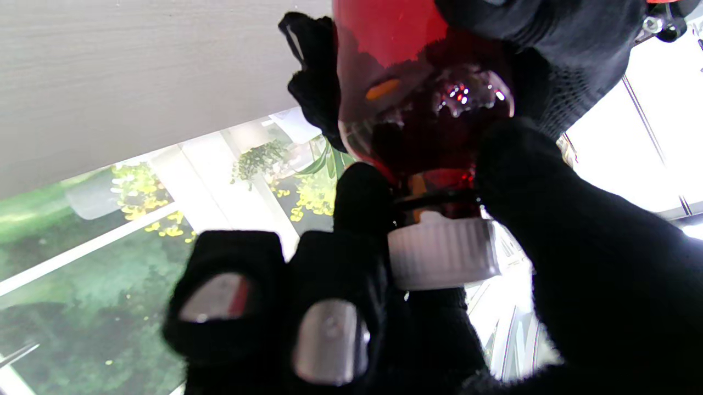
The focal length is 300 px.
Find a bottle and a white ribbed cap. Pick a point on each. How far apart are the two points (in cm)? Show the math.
Bottle: pixel (423, 74), depth ≈ 10.0 cm
White ribbed cap: pixel (442, 247), depth ≈ 8.2 cm
Offset across the image ≈ 5.5 cm
Depth offset = 10.0 - 8.2 = 1.8 cm
Distance = sqrt(offset across the image^2 + depth offset^2) = sqrt(5.5^2 + 1.8^2) = 5.8 cm
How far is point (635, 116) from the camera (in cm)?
277.2
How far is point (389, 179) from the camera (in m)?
0.098
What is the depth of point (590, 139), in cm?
294.3
